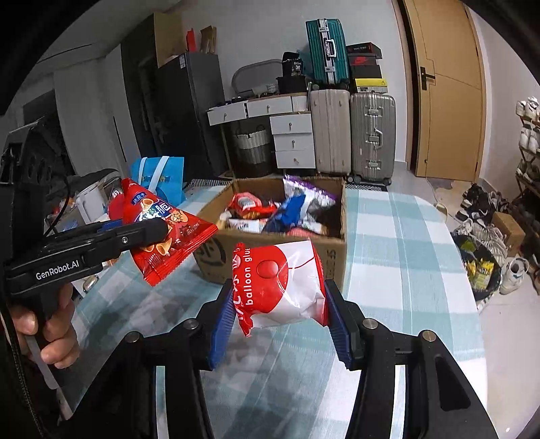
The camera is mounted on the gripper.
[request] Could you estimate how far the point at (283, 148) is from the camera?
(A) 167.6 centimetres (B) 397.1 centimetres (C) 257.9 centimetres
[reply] A
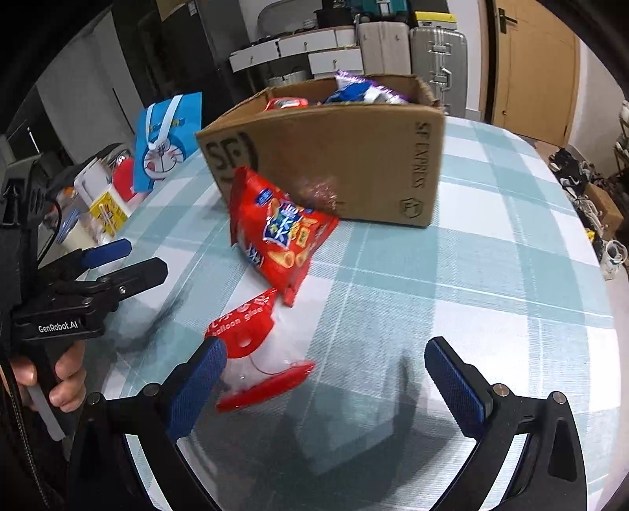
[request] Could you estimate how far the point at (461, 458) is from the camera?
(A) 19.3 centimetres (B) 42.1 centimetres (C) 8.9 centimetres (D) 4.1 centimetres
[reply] C
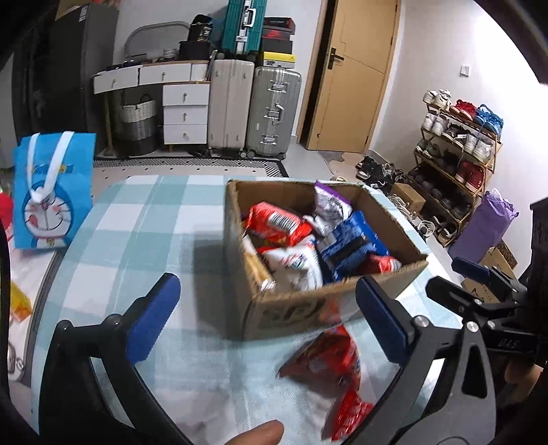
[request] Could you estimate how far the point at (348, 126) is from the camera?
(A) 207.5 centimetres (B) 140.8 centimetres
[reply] A
